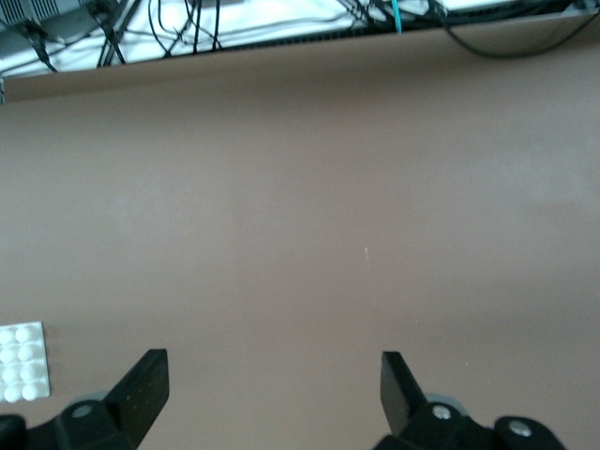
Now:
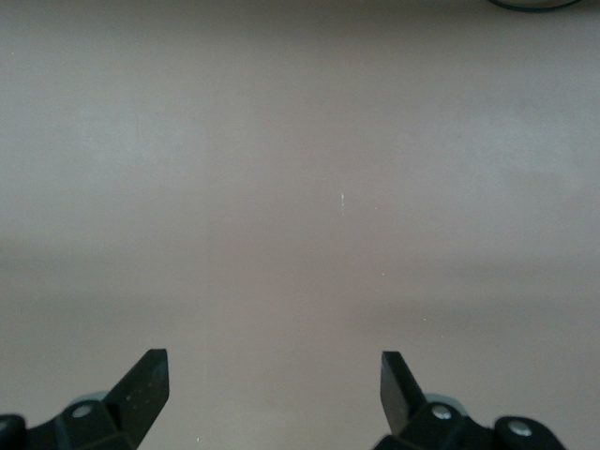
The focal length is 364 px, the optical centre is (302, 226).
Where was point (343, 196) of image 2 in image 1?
[367, 249]
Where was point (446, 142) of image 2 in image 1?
[459, 185]
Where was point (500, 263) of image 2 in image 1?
[535, 297]
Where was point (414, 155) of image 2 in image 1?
[430, 201]
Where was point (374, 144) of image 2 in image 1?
[390, 197]
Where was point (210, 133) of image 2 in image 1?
[235, 206]
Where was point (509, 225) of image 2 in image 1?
[537, 258]
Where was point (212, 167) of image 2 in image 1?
[240, 237]
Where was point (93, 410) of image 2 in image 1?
on the gripper
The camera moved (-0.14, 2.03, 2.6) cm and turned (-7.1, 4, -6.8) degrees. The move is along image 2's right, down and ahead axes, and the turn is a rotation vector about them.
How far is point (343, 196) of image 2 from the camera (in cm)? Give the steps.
In image 1: (367, 249)
Lens distortion: small
Corrected for the turn = (367, 249) rotated by (7.1, -4, 6.8) degrees = (341, 210)
Parallax in y = 210 - 196 = 14 px
Pixels from centre = 210 - 226 = -16 px
Depth = (focal length * move down - pixels from centre * move ahead) / parallax = (364 * 2.03 - (-16) * 2.6) / 14 = (738.92 - (-41.6)) / 14 = 780.52 / 14 = 55.8 cm
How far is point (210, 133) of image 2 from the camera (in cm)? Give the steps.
In image 1: (235, 206)
Lens distortion: small
Corrected for the turn = (235, 206) rotated by (7.1, -4, 6.8) degrees = (213, 150)
Parallax in y = 150 - 133 = 17 px
Pixels from centre = 150 - 226 = -76 px
Depth = (focal length * move down - pixels from centre * move ahead) / parallax = (364 * 2.03 - (-76) * 2.6) / 17 = (738.92 - (-197.6)) / 17 = 936.52 / 17 = 55.1 cm
